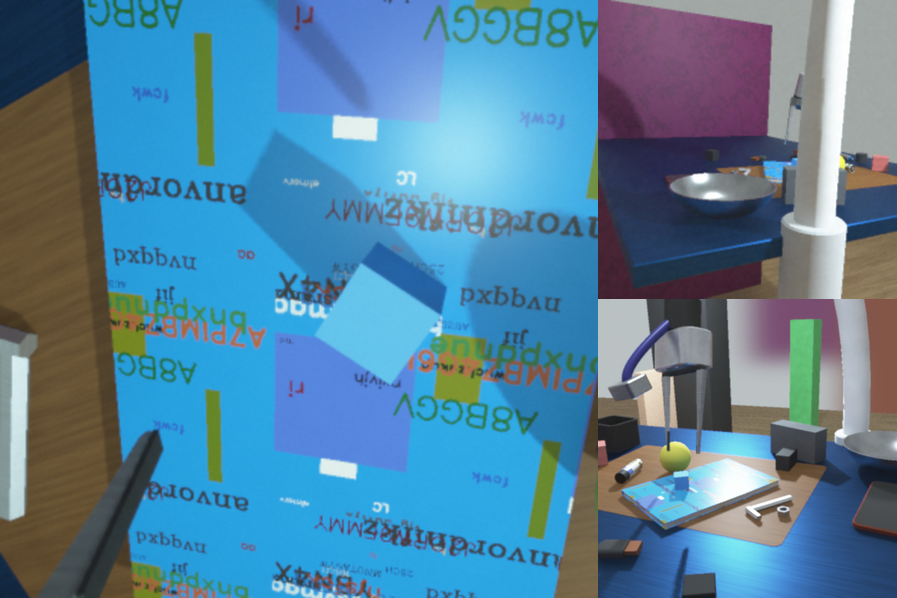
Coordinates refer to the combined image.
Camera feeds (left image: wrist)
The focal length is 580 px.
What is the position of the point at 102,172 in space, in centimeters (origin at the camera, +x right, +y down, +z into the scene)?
(-5.6, -3.7, 17.4)

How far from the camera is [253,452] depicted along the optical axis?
0.191 m

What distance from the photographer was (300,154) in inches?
6.10

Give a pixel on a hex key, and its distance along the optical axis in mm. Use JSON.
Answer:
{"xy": [10, 398], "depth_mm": 215}

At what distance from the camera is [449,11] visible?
5.22 inches

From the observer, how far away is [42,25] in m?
0.177

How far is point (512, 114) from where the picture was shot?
135mm

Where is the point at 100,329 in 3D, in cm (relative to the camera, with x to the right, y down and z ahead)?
(-6.6, 1.0, 20.5)

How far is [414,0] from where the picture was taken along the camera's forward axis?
13.4 centimetres

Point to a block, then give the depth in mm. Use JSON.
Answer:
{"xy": [383, 314], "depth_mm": 138}

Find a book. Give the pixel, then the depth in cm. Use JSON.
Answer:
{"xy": [271, 229], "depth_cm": 16.4}

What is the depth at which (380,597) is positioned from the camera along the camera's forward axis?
19.5 centimetres

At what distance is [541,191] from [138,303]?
0.122 m

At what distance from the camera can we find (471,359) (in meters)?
0.159
